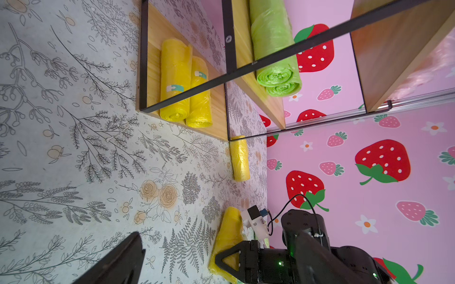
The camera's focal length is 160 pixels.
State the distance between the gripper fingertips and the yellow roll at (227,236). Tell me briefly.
About 12.1 inches from the yellow roll at (227,236).
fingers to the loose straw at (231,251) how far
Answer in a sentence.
I can't see the loose straw here.
